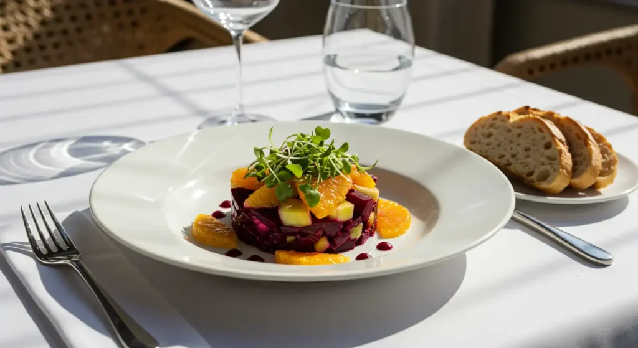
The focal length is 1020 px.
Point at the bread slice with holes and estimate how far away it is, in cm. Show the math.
Position in the image: (523, 149)
Edges: (472, 124), (570, 172)
Apparent size = √((570 - 472)² + (172 - 124)²) = 109 px
Physical size ≈ 8.1 cm
Depth = focal length · physical size / apparent size = 1020 · 8.1 / 109 = 75.8 cm
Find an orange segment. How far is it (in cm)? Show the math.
Position in the image: (308, 258)
Edges: (275, 257), (349, 259)
Apparent size = √((349 - 275)² + (259 - 257)²) = 74 px
Physical size ≈ 4.7 cm
Depth = focal length · physical size / apparent size = 1020 · 4.7 / 74 = 64.8 cm
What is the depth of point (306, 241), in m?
0.654
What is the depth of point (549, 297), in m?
0.617
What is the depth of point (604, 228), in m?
0.699
